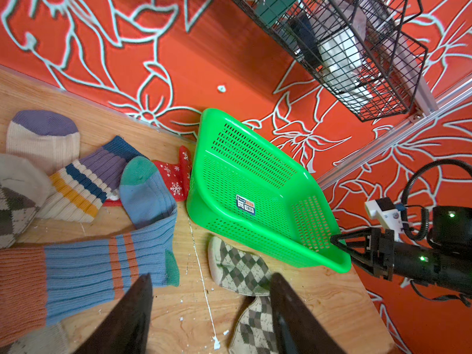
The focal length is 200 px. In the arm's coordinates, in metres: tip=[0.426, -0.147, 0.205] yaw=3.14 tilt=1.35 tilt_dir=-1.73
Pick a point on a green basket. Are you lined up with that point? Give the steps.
Green basket: at (257, 199)
Spot straight below the gripper: (106, 346)
Offset right in the picture ≈ 0.258 m
Offset up in the picture ≈ 0.283 m
Picture right, in the arm's axes = (cos(yaw), sin(yaw)) = (cos(3.14), sin(3.14)) = (-1.000, 0.002)
Picture up, in the arm's axes = (-sin(yaw), cos(yaw)) = (-0.002, -1.000)
Move = offset right * picture right + offset up * picture up = 0.258 * (-1.000, 0.002) + 0.283 * (-0.002, -1.000) = (-0.259, -0.282) m
Goal = tip + move = (0.426, -0.147) + (-0.259, -0.282) = (0.167, -0.429) m
Length of the move = sqrt((-0.259)^2 + (-0.282)^2) = 0.383 m
Lined up (within 0.02 m)? 0.383 >= 0.02, so no
